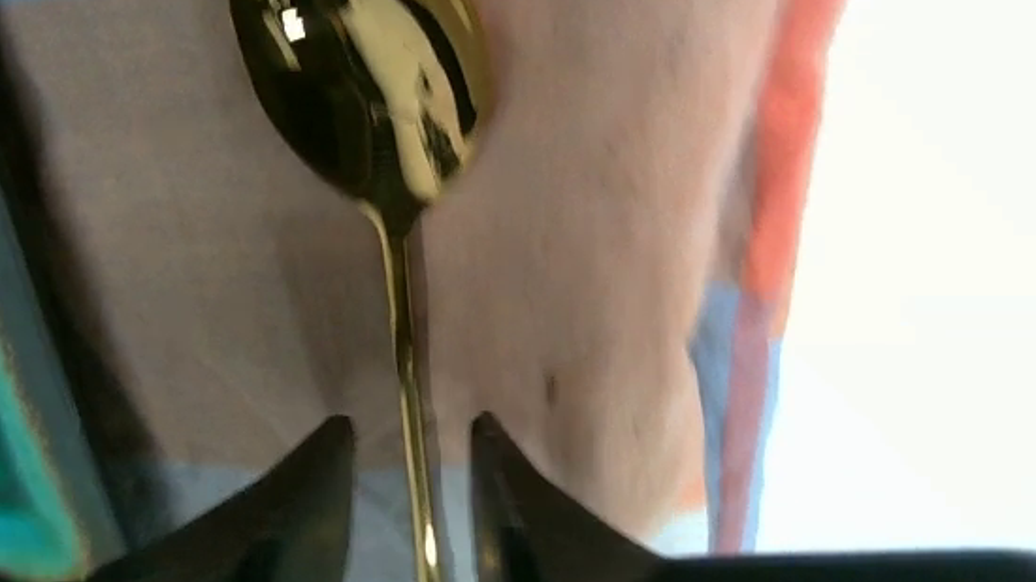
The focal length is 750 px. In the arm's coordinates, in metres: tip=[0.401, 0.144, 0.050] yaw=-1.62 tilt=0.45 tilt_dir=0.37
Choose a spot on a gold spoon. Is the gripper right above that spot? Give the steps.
Gold spoon: at (360, 34)
Where the gripper would land: (413, 420)
Offset right in the image ≈ -0.002 m
Offset up in the image ≈ 0.074 m
Image right, in the arm's axes = (cos(yaw), sin(yaw)) = (cos(-1.62), sin(-1.62)) = (-0.049, -0.999)
Image up, in the arm's axes = (-sin(yaw), cos(yaw)) = (0.999, -0.049)
Move = offset right · image right + offset up · image up = -0.002 · (-0.049, -0.999) + 0.074 · (0.999, -0.049) = (0.074, -0.002) m
New position = tip + move = (0.401, 0.144) + (0.074, -0.002) = (0.475, 0.142) m
Distance to move = √(0.074² + (-0.002)²) = 0.074 m
Lined up (within 0.02 m)? 0.074 ≥ 0.02, so no
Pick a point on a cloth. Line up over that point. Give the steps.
Cloth: at (611, 249)
Where the gripper would land: (413, 420)
Offset right in the image ≈ 0.035 m
Offset up in the image ≈ 0.041 m
Image right, in the arm's axes = (cos(yaw), sin(yaw)) = (cos(-1.62), sin(-1.62)) = (-0.049, -0.999)
Image up, in the arm's axes = (-sin(yaw), cos(yaw)) = (0.999, -0.049)
Move = offset right · image right + offset up · image up = 0.035 · (-0.049, -0.999) + 0.041 · (0.999, -0.049) = (0.039, -0.037) m
New position = tip + move = (0.401, 0.144) + (0.039, -0.037) = (0.440, 0.107) m
Distance to move = √(0.039² + (-0.037)²) = 0.054 m
Lined up to begin with (within 0.02 m)? 0.054 ≥ 0.02, so no
